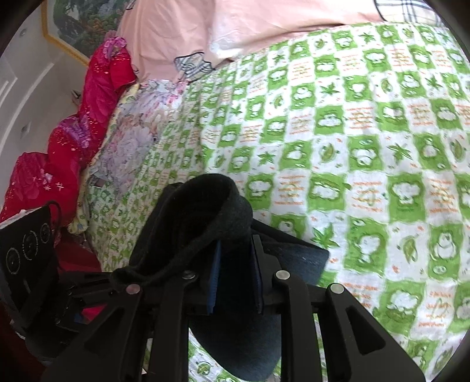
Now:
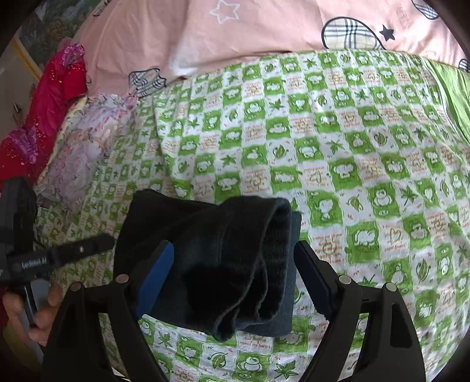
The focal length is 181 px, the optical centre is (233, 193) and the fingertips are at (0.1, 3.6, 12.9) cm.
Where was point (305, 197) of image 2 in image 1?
[346, 226]
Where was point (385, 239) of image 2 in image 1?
[426, 311]
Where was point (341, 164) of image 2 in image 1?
[404, 181]
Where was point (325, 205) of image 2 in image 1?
[368, 243]
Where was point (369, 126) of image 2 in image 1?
[444, 128]
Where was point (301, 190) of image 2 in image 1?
[343, 214]
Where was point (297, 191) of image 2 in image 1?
[337, 215]
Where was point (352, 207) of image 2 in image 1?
[402, 254]
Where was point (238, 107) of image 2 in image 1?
[285, 92]
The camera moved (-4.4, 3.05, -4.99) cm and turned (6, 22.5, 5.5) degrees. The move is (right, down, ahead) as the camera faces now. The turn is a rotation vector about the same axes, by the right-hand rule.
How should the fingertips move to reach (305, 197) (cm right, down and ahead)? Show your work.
Same point in image 1: (346, 226)
Lens distortion: too large to triangulate
Depth: about 20.1 cm
Right of the camera: about 8.6 cm
Down from the camera: about 0.4 cm
Offset = (right, down, depth) - fingertips = (8.6, 0.4, 20.1) - (0.1, 3.6, 12.9) = (8.5, -3.2, 7.2) cm
Would the fingertips close on that exact spot? no
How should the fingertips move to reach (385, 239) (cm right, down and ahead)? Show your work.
Same point in image 1: (426, 311)
Lens distortion: too large to triangulate
Depth: about 14.0 cm
Right of the camera: about 16.7 cm
Down from the camera: about 5.0 cm
Offset = (right, down, depth) - fingertips = (16.7, 5.0, 14.0) - (0.1, 3.6, 12.9) = (16.6, 1.4, 1.1) cm
Would the fingertips close on that exact spot? no
